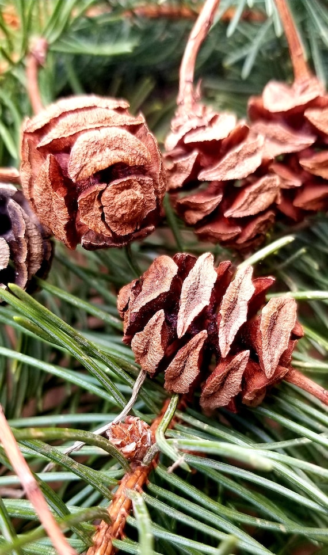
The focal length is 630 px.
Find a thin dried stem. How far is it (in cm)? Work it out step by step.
Pixel: (110, 424)
Opposite edges: (43, 471), (145, 377)
Size in the image = sqrt((145 - 43)^2 + (471 - 377)^2) = 139 px
Actual size: about 1.6 cm
Distance = focal length * actual size / size in the image = 630 * 1.6 / 139 = 7.3 cm
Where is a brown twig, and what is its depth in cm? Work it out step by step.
Pixel: (190, 12)
Opposite edges: (88, 14), (266, 17)
Size in the image = sqrt((266 - 88)^2 + (17 - 14)^2) = 178 px
Actual size: about 3.3 cm
Distance = focal length * actual size / size in the image = 630 * 3.3 / 178 = 11.7 cm
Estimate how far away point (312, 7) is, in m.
0.102
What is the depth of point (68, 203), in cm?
7.3
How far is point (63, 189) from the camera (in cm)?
7.2
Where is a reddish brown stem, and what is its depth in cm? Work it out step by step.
Pixel: (34, 73)
Opposite edges: (34, 113), (38, 38)
Size in the image = sqrt((38 - 34)^2 + (113 - 38)^2) = 75 px
Actual size: about 1.1 cm
Distance = focal length * actual size / size in the image = 630 * 1.1 / 75 = 9.2 cm
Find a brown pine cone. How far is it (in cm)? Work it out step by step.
Pixel: (209, 329)
Opposite edges: (121, 291), (289, 363)
Size in the image = sqrt((289 - 121)^2 + (363 - 291)^2) = 183 px
Actual size: about 2.1 cm
Distance = focal length * actual size / size in the image = 630 * 2.1 / 183 = 7.2 cm
